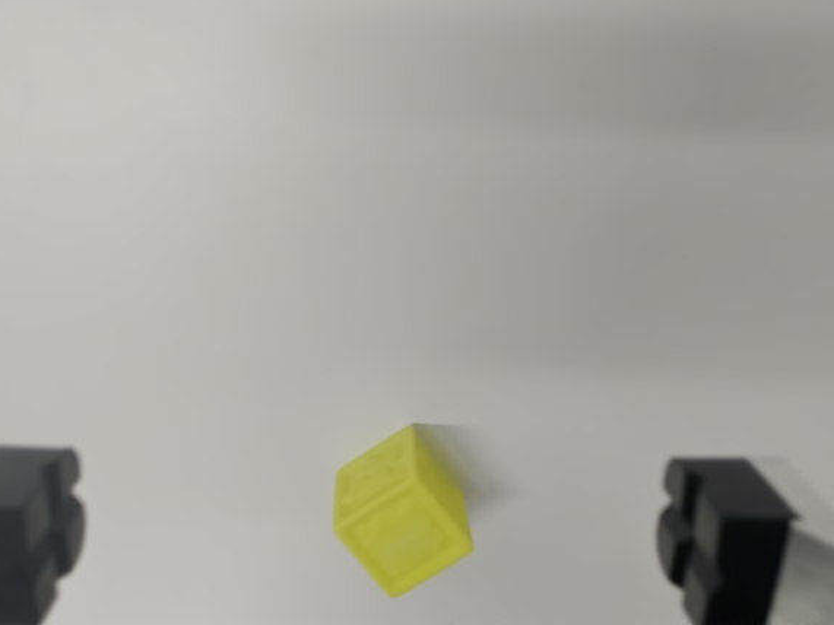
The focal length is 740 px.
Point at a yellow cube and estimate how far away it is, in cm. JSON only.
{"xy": [400, 514], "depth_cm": 38.6}
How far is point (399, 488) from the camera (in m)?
0.381
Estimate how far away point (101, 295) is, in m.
0.398
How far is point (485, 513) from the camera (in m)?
0.445
